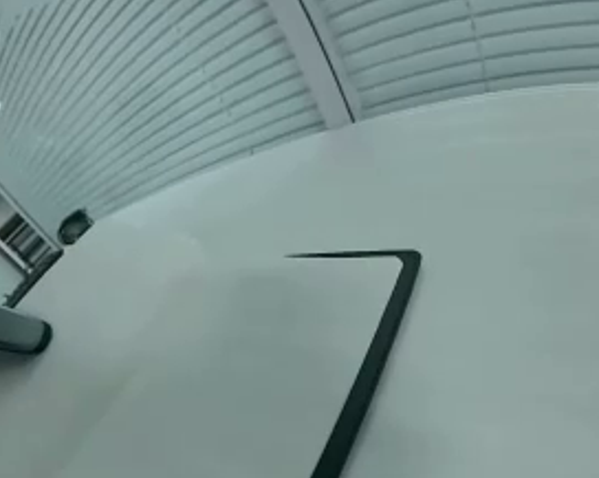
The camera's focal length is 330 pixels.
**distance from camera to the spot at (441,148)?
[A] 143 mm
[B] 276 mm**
B

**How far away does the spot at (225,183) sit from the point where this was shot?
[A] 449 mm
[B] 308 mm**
A

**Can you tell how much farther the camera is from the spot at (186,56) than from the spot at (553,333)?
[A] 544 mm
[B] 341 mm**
B

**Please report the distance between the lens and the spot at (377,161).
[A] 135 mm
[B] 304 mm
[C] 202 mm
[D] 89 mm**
B

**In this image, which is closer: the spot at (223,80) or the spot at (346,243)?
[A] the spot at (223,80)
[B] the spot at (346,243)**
B

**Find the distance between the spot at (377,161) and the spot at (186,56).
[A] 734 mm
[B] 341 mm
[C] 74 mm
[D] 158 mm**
B

